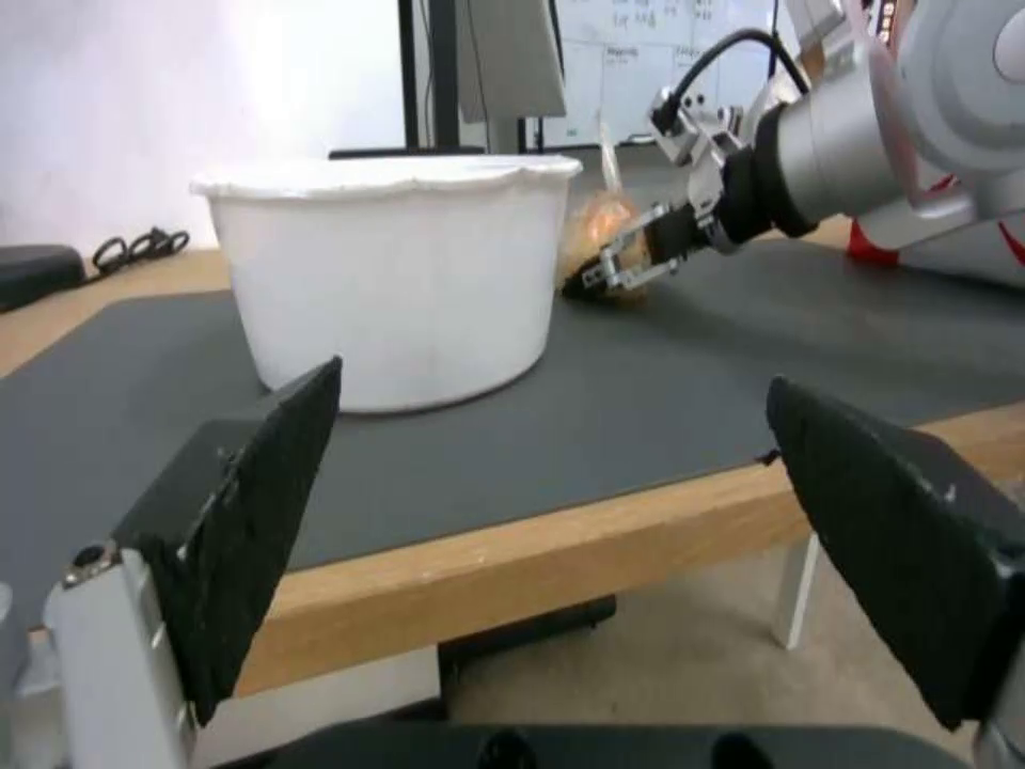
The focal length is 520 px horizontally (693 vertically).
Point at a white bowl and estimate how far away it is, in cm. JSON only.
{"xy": [407, 268], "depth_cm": 25.0}
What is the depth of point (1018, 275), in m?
0.44
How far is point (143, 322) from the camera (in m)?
0.42
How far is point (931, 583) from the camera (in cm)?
7.8
